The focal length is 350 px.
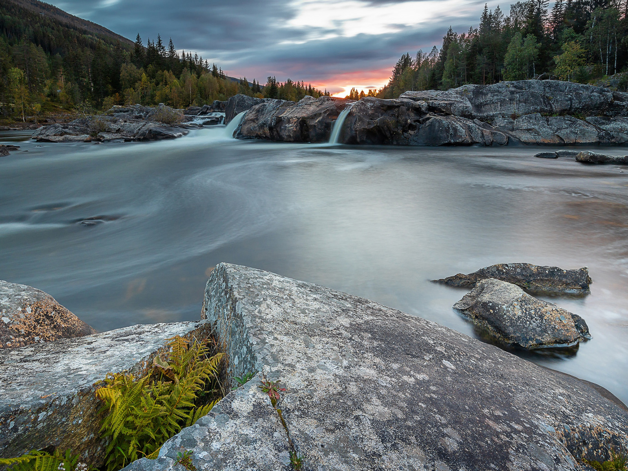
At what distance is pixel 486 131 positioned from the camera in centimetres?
2953

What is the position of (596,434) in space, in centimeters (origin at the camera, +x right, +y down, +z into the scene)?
(161, 114, 204)

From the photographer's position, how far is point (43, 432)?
4.99 ft

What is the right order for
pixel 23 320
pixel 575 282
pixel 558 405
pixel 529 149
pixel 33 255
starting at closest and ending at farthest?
1. pixel 558 405
2. pixel 23 320
3. pixel 575 282
4. pixel 33 255
5. pixel 529 149

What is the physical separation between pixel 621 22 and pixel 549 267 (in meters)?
83.9

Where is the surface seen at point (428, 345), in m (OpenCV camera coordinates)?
(0.78, 0.75, 2.43)

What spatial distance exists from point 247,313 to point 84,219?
30.7 ft

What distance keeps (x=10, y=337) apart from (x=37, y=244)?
6.39 metres

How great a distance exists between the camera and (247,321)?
7.54 ft

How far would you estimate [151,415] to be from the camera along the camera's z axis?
1696 mm

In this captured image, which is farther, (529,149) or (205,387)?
(529,149)

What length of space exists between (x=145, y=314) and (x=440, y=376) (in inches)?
160

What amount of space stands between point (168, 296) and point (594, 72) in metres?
78.1

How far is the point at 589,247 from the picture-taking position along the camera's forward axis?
6881 millimetres

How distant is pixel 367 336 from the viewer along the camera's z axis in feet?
7.84

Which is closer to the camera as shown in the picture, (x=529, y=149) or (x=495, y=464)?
(x=495, y=464)

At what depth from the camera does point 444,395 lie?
73.7 inches

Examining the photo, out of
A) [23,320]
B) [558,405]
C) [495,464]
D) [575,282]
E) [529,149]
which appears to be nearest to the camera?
[495,464]

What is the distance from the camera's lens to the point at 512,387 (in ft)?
7.01

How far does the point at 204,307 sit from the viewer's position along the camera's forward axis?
3.21 metres

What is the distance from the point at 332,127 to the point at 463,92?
1631 centimetres

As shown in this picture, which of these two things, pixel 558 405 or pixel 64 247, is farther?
pixel 64 247

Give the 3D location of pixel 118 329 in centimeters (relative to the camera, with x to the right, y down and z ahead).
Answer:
(-151, 73, 272)
